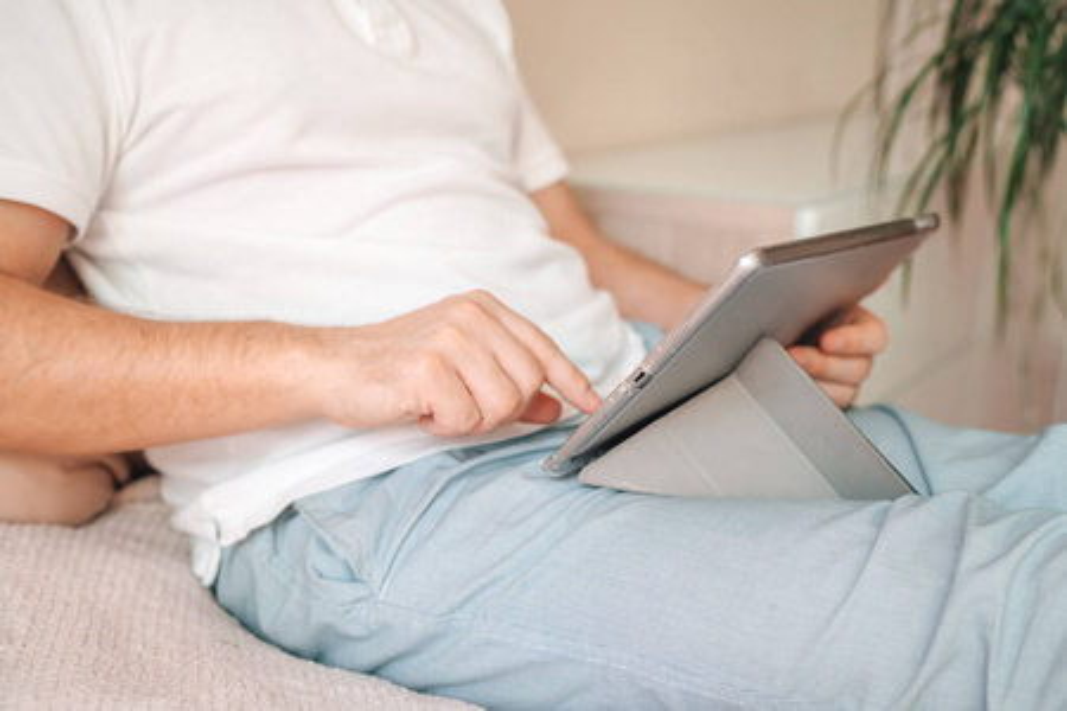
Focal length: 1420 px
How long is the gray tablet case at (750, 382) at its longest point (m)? 0.245
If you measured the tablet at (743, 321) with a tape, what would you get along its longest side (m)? 0.255
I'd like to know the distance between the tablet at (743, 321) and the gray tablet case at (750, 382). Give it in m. 0.084
